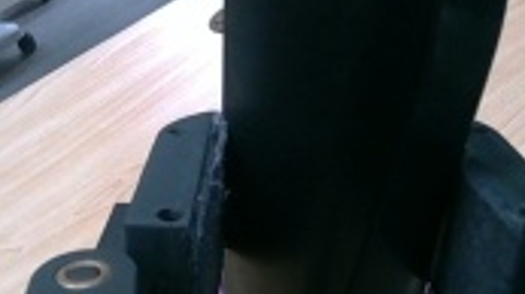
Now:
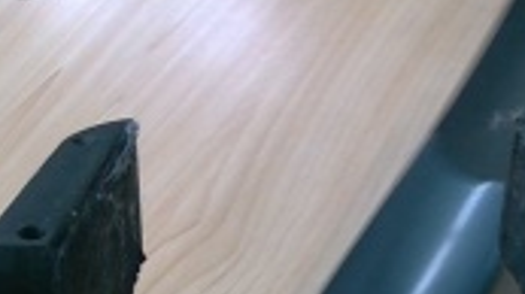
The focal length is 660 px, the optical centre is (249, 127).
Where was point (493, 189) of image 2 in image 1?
out of view
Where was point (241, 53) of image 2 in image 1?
hidden
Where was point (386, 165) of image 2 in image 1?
out of view
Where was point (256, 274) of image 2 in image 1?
out of view
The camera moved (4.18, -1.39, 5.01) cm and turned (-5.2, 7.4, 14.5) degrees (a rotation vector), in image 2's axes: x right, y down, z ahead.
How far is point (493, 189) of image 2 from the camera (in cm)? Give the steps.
Same point in image 1: out of view, so can't triangulate
Depth ~ 12.5 cm
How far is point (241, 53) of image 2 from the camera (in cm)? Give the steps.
Same point in image 1: hidden, so can't triangulate
Depth ~ 34.0 cm
